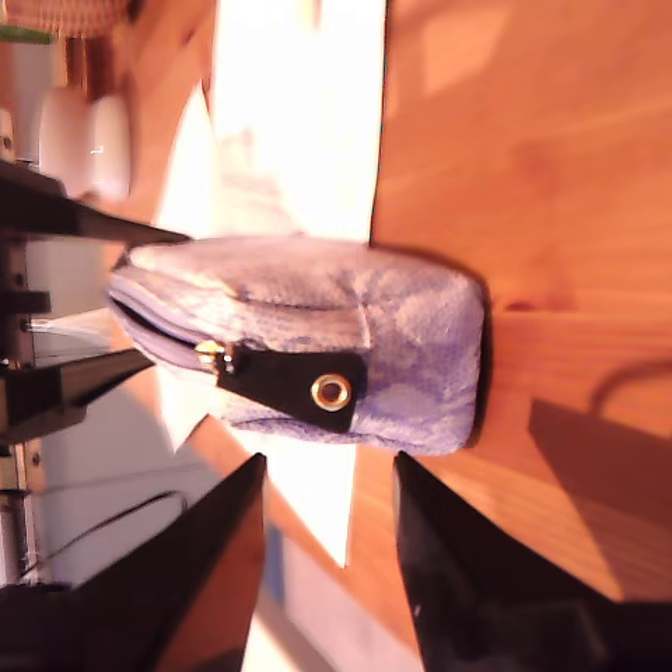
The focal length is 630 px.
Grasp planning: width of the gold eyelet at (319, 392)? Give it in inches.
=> 0.4 inches
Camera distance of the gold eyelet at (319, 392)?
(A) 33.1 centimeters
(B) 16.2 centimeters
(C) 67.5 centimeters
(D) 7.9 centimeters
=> B
